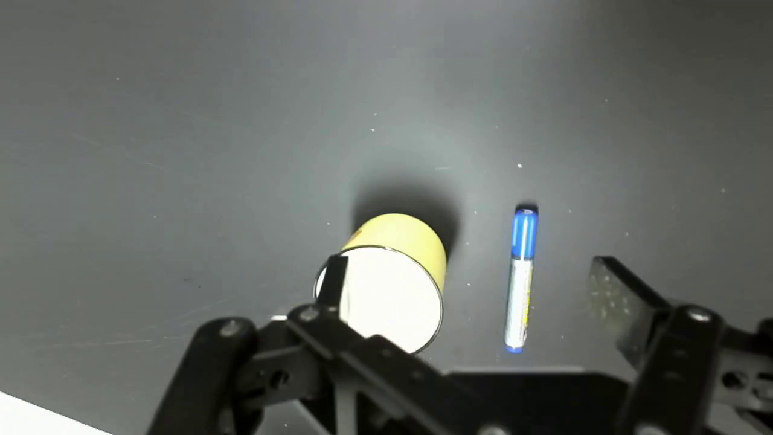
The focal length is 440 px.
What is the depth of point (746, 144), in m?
0.310
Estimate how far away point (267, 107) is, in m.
0.375
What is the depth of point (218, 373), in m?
0.092
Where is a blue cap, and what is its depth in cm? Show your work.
Location: (524, 219)
Edges: (523, 258), (526, 209)
Size in pixels = √((526 - 523)² + (258 - 209)²) = 49 px
Actual size ≈ 4.3 cm
Distance = focal length × actual size / size in pixels = 440 × 4.3 / 49 = 38.6 cm
